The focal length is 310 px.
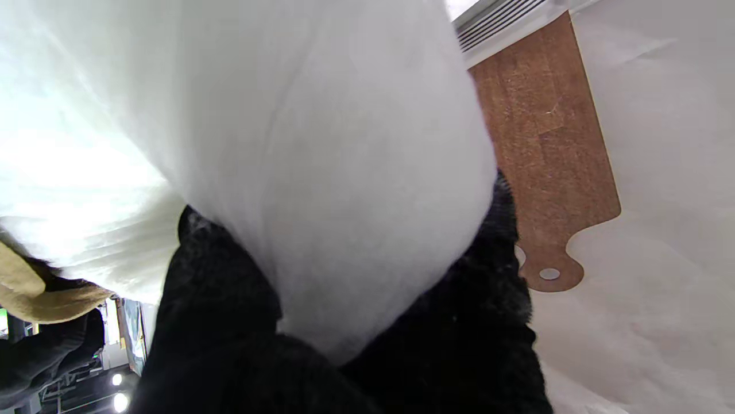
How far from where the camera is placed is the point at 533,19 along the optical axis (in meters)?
0.372

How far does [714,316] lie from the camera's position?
27.9 centimetres

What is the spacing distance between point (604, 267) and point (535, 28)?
0.286 meters

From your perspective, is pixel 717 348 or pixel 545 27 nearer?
pixel 717 348

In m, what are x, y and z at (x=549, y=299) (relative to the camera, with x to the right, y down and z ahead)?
(0.224, 0.094, 0.369)

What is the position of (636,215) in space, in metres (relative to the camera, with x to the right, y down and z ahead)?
(0.279, -0.004, 0.314)

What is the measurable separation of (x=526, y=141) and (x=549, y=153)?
0.097 ft

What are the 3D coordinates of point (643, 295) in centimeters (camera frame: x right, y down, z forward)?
(28.6, 7.7, 31.3)

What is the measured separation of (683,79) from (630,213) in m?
0.131

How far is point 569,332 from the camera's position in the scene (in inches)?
14.09

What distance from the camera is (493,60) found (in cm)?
40.4

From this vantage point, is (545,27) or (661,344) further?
(545,27)

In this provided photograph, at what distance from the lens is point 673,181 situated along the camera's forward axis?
0.965 ft

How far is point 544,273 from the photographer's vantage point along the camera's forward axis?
0.371 m

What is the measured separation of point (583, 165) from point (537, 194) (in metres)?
0.054

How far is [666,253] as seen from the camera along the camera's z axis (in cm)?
30.0

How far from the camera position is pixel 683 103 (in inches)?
11.31

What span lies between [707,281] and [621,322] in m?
0.082

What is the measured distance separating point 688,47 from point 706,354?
0.935 feet

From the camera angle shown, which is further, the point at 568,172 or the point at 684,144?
the point at 568,172

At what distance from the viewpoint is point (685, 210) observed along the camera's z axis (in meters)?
0.290
